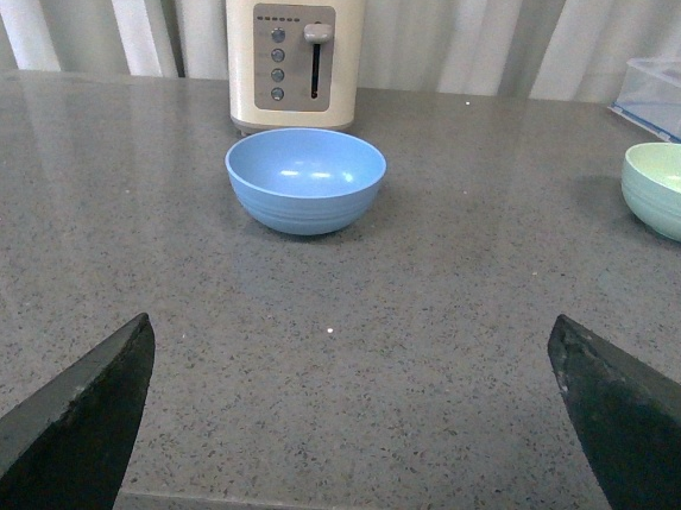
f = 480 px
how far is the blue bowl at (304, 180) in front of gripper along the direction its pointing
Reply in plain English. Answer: About 35.2 cm along the axis.
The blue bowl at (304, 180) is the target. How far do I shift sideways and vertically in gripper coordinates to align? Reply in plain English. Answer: To center the blue bowl at (304, 180) on the tool axis, the gripper moves 0.6 cm to the left and 12.0 cm down.
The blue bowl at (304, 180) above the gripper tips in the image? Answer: Yes.
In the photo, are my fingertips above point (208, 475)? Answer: Yes.
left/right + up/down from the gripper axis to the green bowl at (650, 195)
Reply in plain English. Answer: Move the gripper 28.8 cm to the right and 10.4 cm down.
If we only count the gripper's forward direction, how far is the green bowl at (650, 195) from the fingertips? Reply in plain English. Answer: 28.3 cm in the pointing direction.
